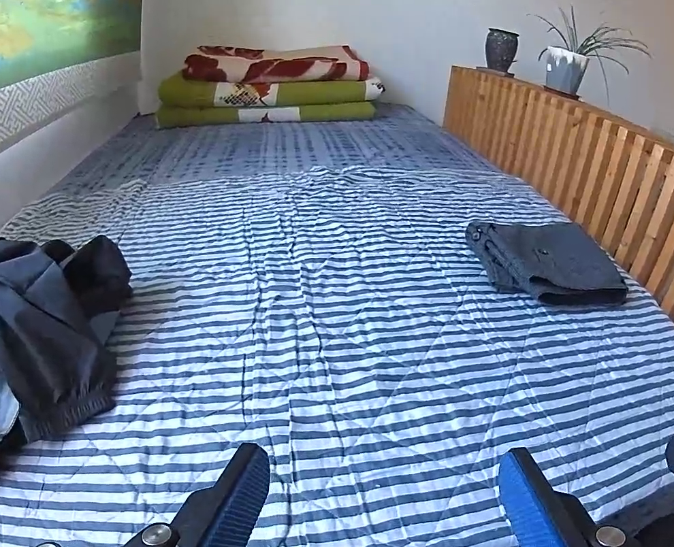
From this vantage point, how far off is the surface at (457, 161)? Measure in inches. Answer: 45.2 inches
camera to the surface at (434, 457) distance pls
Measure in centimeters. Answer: 33.9 centimeters
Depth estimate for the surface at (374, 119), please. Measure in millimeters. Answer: 1579 millimeters
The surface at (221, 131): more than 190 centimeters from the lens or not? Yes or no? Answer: no
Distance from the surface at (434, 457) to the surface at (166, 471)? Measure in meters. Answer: 0.244 meters
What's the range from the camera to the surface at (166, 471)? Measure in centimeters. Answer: 32.5 centimeters
